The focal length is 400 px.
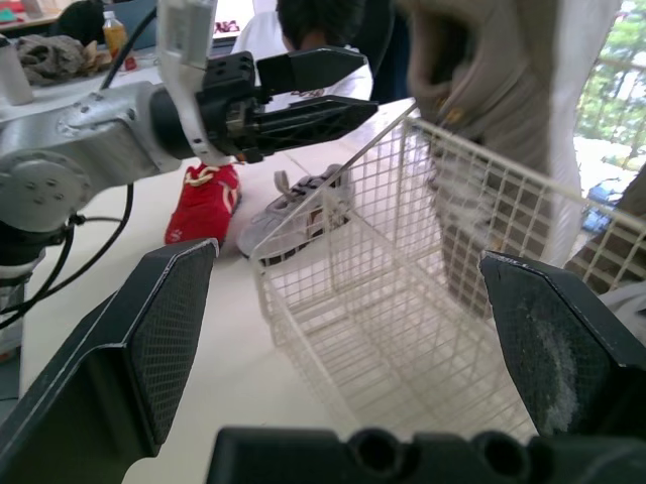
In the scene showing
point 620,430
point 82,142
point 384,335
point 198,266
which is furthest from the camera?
point 384,335

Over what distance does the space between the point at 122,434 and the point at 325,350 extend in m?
0.287

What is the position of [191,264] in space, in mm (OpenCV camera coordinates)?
(-28, 5, 85)

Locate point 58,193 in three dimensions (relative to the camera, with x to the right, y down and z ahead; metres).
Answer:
(-0.163, -0.029, 0.244)

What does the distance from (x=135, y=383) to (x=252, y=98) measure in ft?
0.712

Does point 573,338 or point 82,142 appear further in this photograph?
point 82,142

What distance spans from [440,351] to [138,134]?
0.275 meters

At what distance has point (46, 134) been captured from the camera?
236 millimetres

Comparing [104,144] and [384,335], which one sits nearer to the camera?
[104,144]

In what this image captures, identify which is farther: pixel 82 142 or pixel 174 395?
pixel 82 142

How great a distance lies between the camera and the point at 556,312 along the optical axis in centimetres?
7.1

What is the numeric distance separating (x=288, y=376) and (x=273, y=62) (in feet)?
0.788

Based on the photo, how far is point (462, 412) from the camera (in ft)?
0.916

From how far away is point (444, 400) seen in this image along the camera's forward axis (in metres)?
0.288

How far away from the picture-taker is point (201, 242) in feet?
0.312

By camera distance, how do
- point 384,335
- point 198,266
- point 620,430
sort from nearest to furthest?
point 620,430, point 198,266, point 384,335

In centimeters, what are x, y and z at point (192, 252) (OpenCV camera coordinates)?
(-2.8, 0.3, 8.6)

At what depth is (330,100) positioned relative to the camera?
23.3 cm

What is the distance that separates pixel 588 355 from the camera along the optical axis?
0.206 ft

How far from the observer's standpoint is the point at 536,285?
7.7cm

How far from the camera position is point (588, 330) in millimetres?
63

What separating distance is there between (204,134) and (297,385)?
20.3 centimetres
